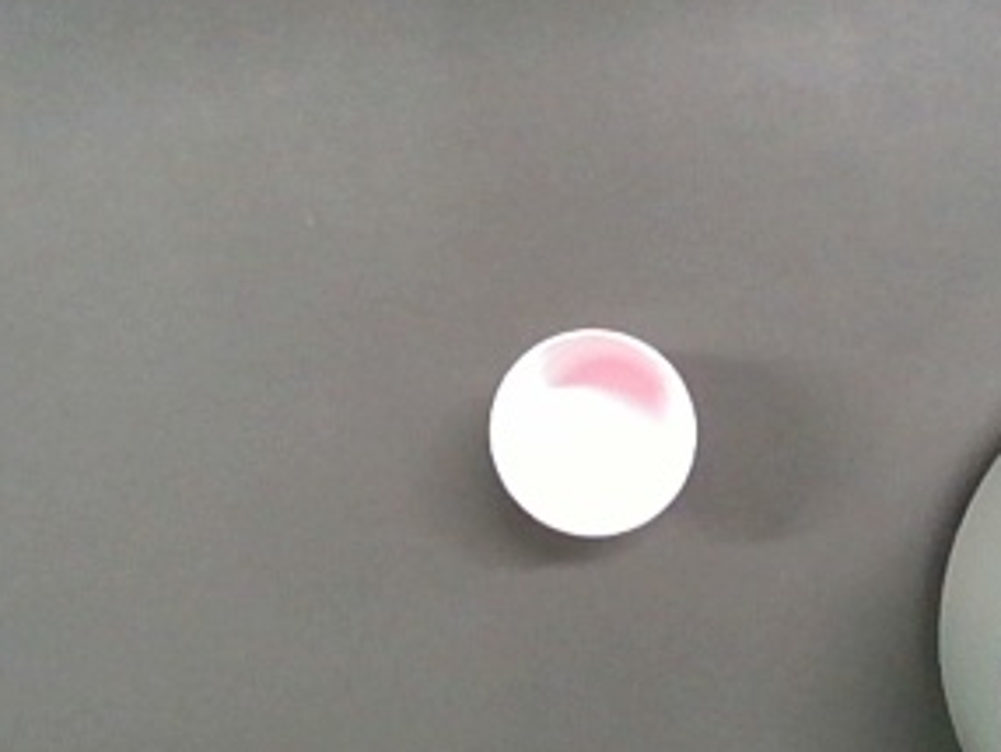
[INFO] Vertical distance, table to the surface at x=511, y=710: 0.0 inches
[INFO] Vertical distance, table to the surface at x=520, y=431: 2.1 inches
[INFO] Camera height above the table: 22.9 inches
